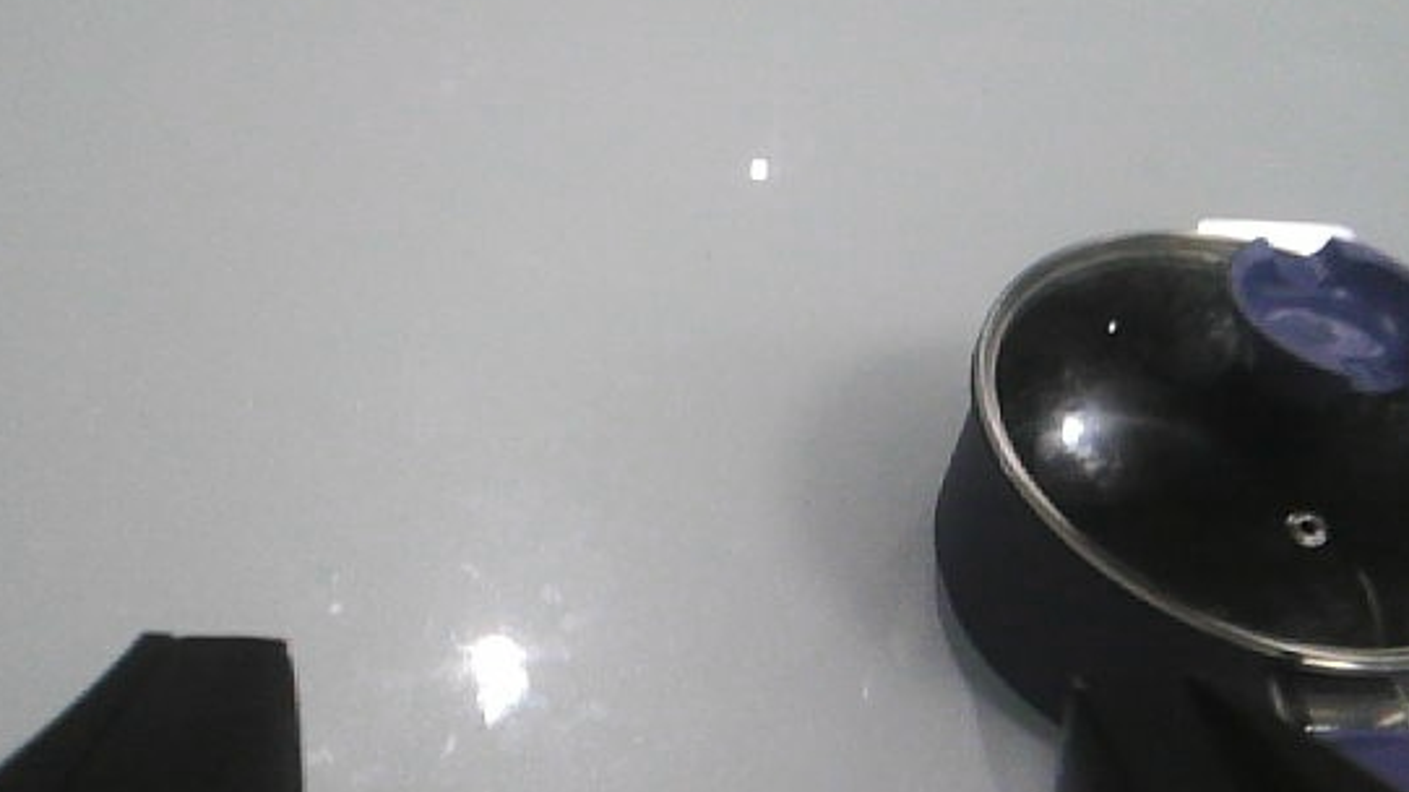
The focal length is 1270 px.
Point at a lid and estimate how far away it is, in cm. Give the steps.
Location: (1267, 433)
Edge pixels: (1250, 246), (1250, 644)
Size in pixels = 644 - 246 = 398 px
True size ≈ 11.0 cm
Depth = focal length × true size / size in pixels = 1270 × 11.0 / 398 = 35.1 cm
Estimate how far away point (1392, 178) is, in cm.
62.1
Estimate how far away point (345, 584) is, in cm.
42.2
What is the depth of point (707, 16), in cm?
66.6
